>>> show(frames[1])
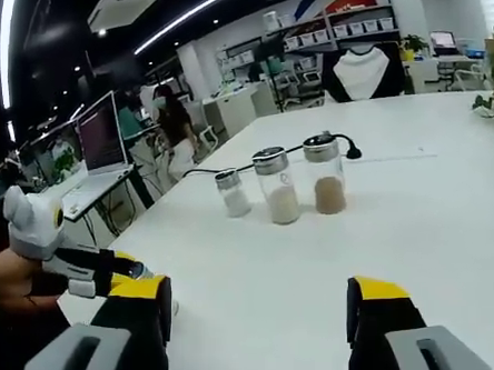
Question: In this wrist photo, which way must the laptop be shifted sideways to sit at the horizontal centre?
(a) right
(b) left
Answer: a

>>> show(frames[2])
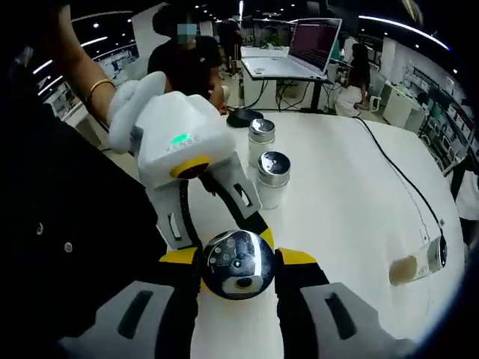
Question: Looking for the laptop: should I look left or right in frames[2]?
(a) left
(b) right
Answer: b

